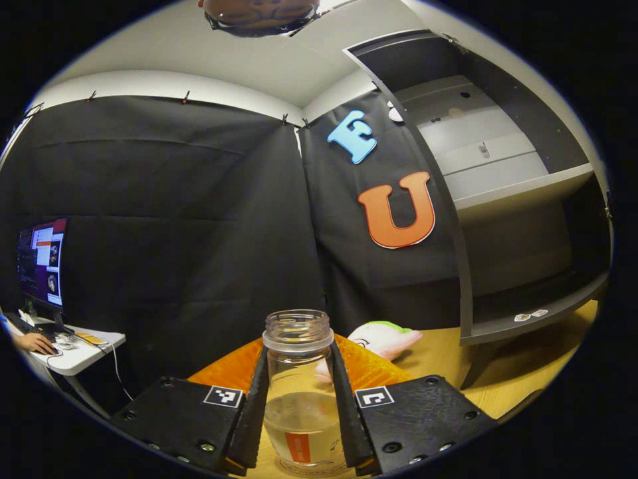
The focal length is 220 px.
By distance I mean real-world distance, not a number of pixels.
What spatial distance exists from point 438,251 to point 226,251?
759 millimetres

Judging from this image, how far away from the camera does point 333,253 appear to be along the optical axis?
3.006 feet

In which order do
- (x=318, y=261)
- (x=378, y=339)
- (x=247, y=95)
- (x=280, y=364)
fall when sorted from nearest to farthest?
1. (x=280, y=364)
2. (x=378, y=339)
3. (x=318, y=261)
4. (x=247, y=95)

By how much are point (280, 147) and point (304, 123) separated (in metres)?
0.36

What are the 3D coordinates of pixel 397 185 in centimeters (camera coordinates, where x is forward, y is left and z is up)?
(76.8, -31.1, 24.3)

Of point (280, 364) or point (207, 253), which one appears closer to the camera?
point (280, 364)

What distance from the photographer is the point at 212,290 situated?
658 mm

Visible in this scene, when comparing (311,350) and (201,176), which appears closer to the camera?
(311,350)

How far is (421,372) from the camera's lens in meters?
0.30

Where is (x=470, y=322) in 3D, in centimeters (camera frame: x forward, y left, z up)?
(19.6, -19.6, -11.9)

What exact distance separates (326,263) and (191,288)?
1.910 ft

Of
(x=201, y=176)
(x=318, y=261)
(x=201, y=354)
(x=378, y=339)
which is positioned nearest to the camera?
(x=378, y=339)

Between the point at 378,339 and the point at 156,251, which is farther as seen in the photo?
the point at 156,251

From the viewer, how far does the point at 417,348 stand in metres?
0.43

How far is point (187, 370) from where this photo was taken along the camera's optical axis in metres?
0.48

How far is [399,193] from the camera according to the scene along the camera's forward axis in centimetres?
76.1

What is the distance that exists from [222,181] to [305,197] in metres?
0.40

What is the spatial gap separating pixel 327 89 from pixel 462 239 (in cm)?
190.8

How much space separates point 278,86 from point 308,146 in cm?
98.8

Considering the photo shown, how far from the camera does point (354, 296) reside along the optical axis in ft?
2.75

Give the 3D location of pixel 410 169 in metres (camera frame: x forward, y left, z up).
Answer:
(0.735, -0.364, 0.314)

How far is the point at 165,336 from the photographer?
490 mm

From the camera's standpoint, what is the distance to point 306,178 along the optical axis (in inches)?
42.02
